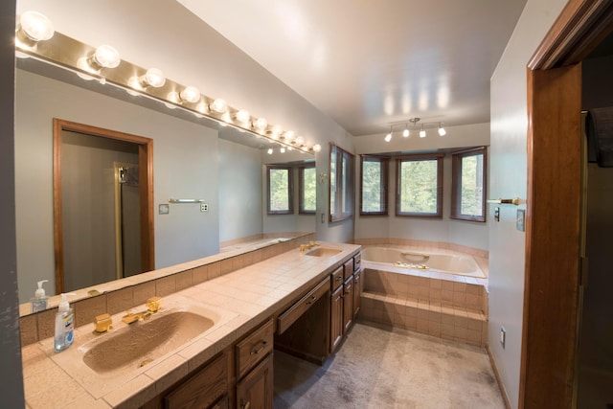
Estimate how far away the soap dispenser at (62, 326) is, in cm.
85.9
